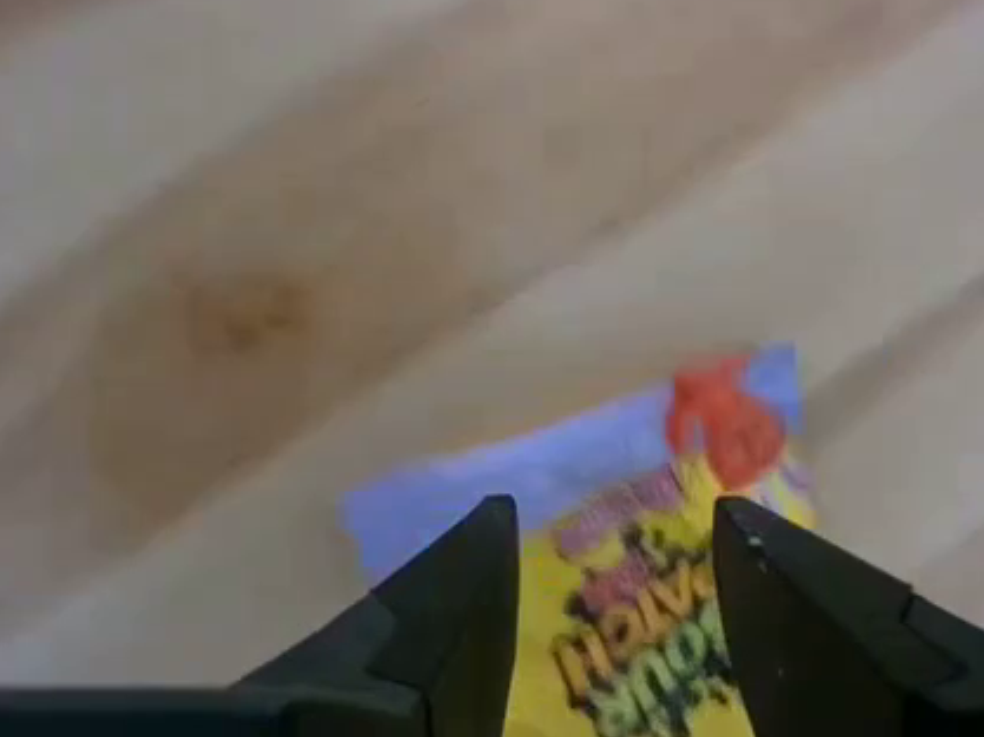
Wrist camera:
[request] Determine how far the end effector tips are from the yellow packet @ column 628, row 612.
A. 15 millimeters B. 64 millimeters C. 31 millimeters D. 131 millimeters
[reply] C
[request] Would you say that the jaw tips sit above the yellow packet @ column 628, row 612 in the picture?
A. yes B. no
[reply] A
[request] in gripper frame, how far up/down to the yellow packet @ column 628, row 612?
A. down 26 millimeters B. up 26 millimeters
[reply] A
